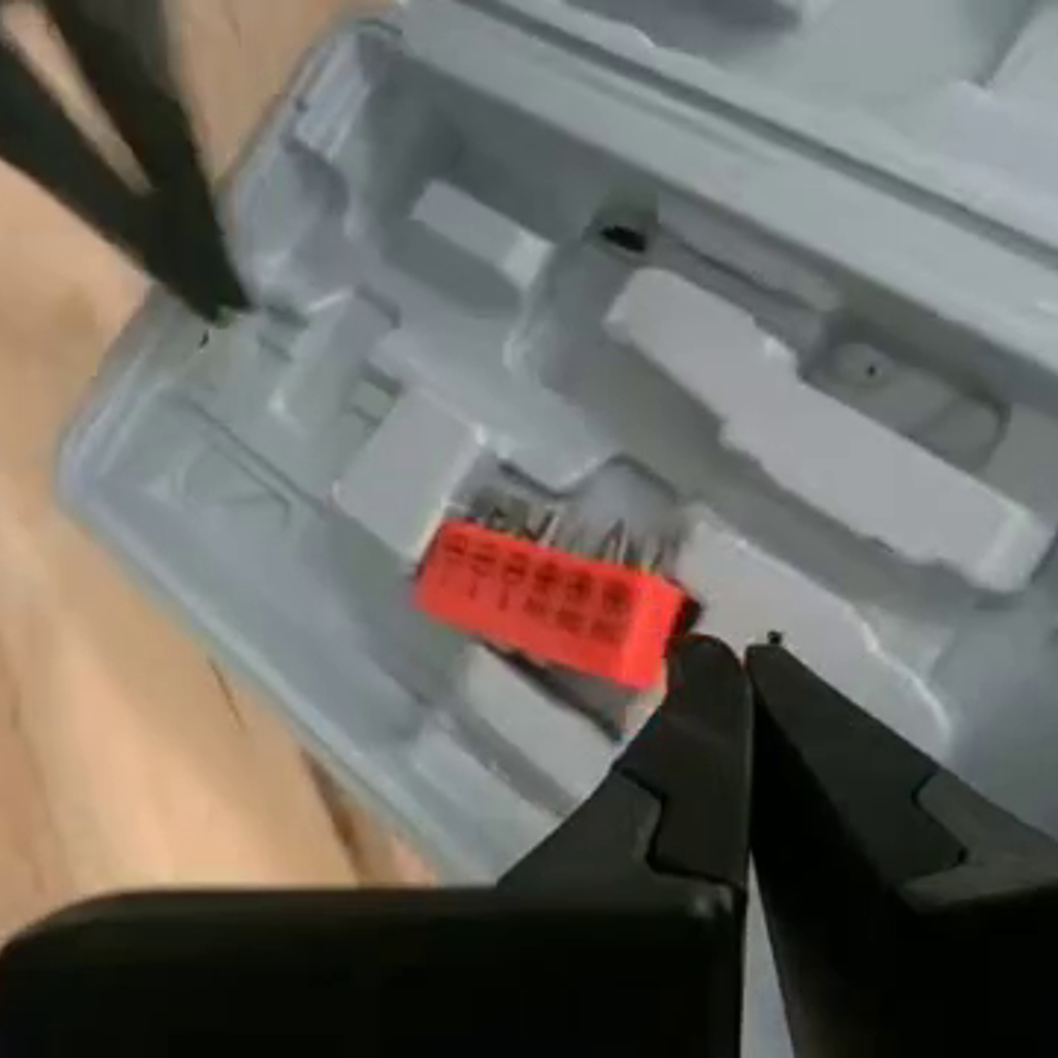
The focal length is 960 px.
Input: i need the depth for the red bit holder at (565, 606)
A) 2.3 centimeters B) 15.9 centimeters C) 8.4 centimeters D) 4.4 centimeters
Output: B) 15.9 centimeters
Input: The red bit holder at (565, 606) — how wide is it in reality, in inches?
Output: 0.7 inches
